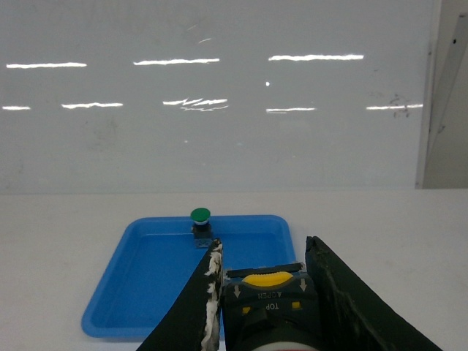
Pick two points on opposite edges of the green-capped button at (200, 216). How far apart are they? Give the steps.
Real span ≈ 3.6 cm
Opposite edges: (190, 216), (210, 216)
Span in pixels = 210 - 190 = 20 px
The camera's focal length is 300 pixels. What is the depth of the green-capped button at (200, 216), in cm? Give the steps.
Depth = focal length × real span / span in pixels = 300 × 3.6 / 20 = 54.0 cm
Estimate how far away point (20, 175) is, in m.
0.793
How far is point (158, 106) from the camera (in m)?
0.736
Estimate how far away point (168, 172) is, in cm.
77.9
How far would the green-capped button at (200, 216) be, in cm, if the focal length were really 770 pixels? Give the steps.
Depth = focal length × real span / span in pixels = 770 × 3.6 / 20 = 138.6 cm
